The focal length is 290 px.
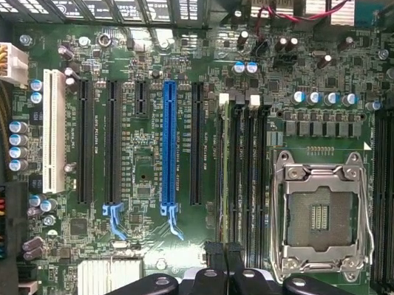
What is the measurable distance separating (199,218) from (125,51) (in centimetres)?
13.8

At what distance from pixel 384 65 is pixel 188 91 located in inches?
6.18

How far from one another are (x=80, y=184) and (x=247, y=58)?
6.09 inches

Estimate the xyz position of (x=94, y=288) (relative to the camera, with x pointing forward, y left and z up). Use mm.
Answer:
(209, 75, -103)

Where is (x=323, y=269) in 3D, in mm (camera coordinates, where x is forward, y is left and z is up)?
(215, -98, -95)

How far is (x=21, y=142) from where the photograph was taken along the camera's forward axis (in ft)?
0.703

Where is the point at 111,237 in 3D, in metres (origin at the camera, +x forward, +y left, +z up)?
(0.219, 0.064, -0.068)

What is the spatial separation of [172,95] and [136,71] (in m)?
0.034

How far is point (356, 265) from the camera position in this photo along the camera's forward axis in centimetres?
21.6

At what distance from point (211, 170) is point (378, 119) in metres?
0.138

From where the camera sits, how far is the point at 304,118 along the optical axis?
223mm

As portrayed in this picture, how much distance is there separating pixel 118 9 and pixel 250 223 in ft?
0.587

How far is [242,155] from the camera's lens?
8.68 inches

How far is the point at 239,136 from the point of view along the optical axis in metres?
0.221

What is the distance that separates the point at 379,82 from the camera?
0.225 metres

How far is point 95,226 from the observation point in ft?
0.720

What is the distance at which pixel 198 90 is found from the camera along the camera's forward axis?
0.704ft

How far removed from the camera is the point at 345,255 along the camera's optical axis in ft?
0.707
